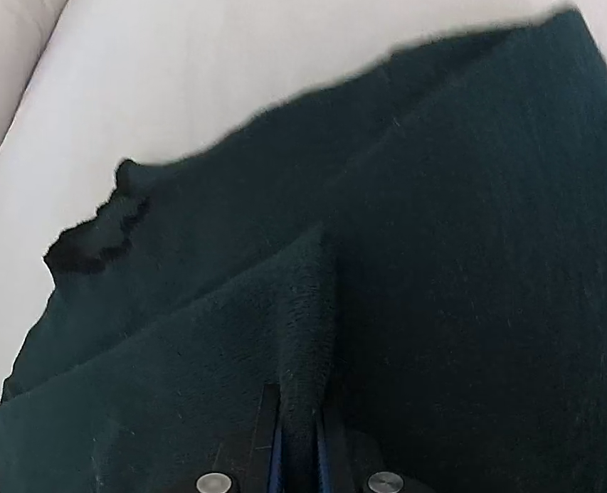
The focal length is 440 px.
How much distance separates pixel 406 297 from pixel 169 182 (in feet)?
0.56

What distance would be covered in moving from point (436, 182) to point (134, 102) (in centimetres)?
33.4

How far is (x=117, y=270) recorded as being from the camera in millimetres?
265

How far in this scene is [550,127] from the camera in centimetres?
11.8

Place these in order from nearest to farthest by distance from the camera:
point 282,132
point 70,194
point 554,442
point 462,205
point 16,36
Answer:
point 554,442
point 462,205
point 282,132
point 70,194
point 16,36

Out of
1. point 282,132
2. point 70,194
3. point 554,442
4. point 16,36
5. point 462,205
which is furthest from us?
point 16,36

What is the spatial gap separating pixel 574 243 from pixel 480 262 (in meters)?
0.03

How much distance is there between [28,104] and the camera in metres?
0.83

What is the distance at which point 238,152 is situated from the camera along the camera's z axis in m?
0.22

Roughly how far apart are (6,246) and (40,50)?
74.9 cm

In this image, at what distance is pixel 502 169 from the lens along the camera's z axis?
0.407ft

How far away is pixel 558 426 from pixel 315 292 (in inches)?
3.25

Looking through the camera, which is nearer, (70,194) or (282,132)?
(282,132)

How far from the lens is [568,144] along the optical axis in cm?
11.3

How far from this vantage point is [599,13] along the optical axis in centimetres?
13.9

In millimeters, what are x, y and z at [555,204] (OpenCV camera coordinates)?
(72, -14, 112)

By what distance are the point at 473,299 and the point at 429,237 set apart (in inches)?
0.97

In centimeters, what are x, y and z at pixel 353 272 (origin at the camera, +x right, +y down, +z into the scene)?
(1.7, 0.9, 14.7)

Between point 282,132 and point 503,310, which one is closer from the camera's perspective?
point 503,310

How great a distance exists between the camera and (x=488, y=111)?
0.432ft

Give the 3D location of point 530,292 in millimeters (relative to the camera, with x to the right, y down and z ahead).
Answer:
(63, 11, 109)

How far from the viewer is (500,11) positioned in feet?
0.56

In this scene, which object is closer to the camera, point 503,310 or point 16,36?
point 503,310
